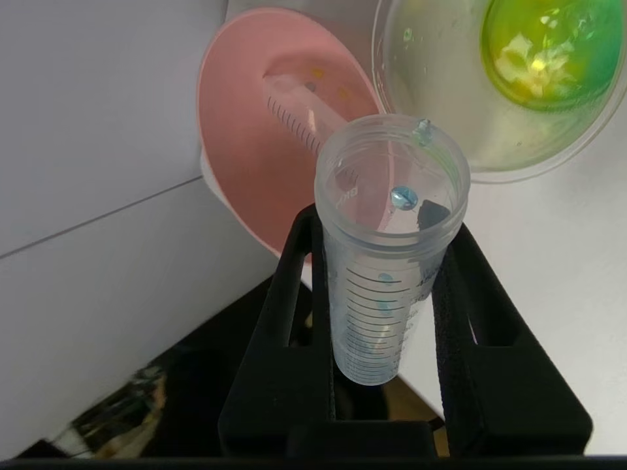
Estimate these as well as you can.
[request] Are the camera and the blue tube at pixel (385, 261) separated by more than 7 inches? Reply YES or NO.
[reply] NO
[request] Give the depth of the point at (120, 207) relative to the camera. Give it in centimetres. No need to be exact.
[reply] Around 39 centimetres.
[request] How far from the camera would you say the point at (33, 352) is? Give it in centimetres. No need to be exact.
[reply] Looks like 44 centimetres.
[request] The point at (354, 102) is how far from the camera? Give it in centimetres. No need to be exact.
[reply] Close to 27 centimetres.
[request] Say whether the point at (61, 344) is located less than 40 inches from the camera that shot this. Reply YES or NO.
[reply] YES
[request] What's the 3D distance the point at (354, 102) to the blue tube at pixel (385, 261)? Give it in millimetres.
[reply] About 190 millimetres apart.
